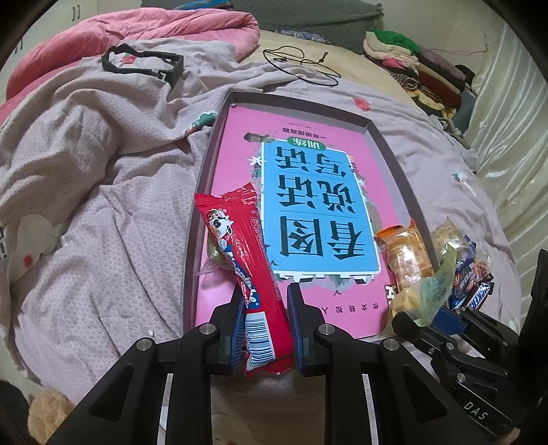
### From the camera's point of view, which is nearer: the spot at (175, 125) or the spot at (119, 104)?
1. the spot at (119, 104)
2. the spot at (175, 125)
1. the spot at (119, 104)

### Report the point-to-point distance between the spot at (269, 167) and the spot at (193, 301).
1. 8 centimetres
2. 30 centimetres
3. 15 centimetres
3. 15 centimetres

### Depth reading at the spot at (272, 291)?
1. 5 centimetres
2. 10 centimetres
2. 10 centimetres

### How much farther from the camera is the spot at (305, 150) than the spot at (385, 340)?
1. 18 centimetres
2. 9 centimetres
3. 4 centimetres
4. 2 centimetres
1. 18 centimetres

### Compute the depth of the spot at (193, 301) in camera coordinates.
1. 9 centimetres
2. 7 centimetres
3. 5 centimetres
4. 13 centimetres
4. 13 centimetres

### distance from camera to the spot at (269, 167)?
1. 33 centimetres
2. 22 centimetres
2. 22 centimetres

